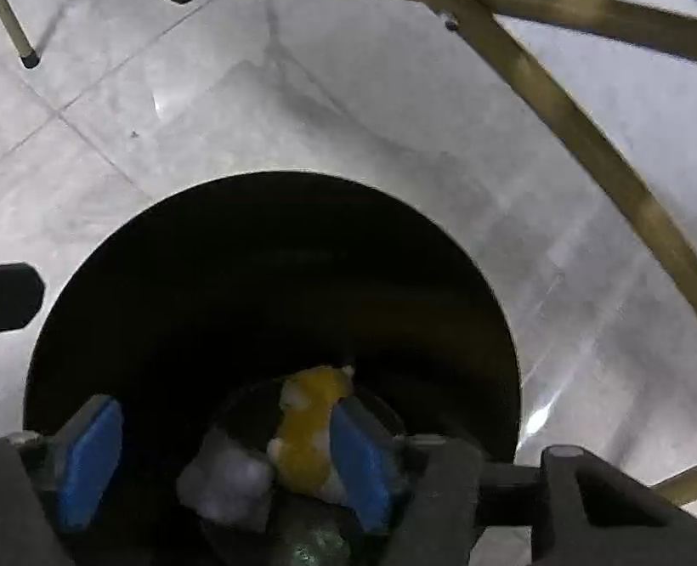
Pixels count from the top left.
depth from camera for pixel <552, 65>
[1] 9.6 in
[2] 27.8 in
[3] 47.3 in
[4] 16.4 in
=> [2]
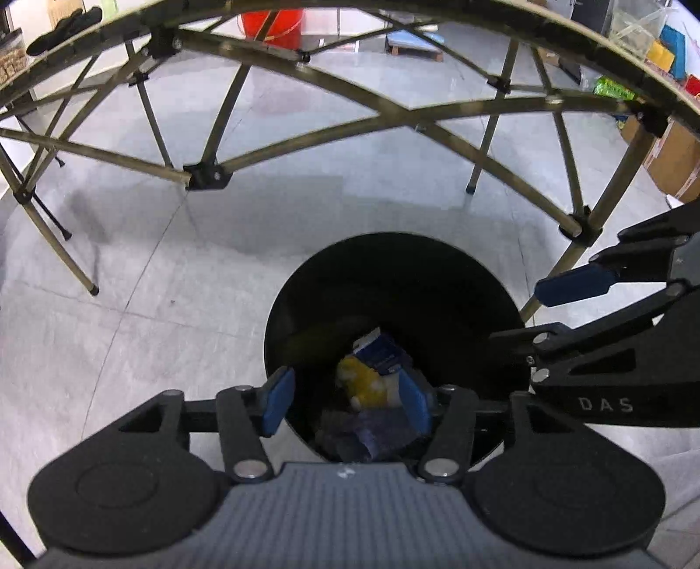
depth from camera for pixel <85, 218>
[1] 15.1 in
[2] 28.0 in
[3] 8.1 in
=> [2]
